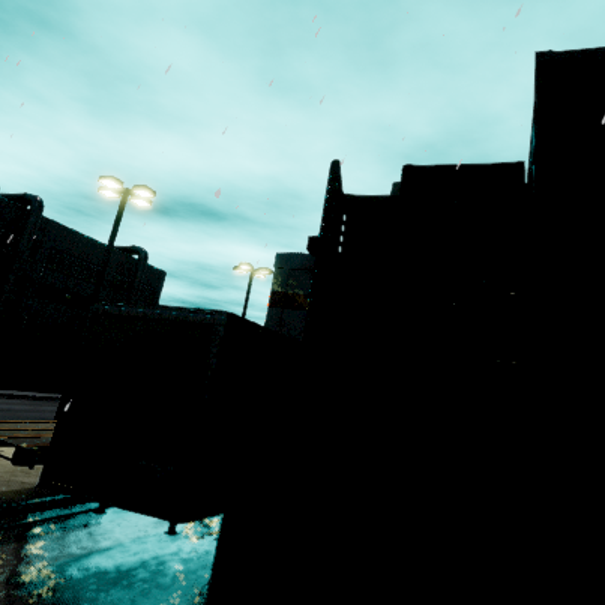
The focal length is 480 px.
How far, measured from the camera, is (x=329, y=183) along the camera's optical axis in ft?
15.7

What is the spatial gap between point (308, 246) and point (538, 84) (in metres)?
4.49

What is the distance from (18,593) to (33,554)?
1.57 metres

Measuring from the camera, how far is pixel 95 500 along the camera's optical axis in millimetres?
7513

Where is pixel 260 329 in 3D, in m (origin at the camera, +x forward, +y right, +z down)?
(8.47, -0.67, 0.37)

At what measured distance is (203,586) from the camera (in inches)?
331

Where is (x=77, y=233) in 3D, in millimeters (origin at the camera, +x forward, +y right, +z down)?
(48327, -21611, -7269)

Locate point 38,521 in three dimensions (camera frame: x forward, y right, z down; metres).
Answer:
(10.55, -5.09, 4.14)

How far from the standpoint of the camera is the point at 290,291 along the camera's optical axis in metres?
28.9

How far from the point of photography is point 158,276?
195 feet

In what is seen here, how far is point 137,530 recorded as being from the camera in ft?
35.6

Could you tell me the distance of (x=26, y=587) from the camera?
7.65 meters

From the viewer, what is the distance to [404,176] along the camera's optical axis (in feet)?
33.3

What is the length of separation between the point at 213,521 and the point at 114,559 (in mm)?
3398

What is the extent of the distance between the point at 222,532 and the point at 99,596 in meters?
2.92

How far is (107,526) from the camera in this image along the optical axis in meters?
10.9
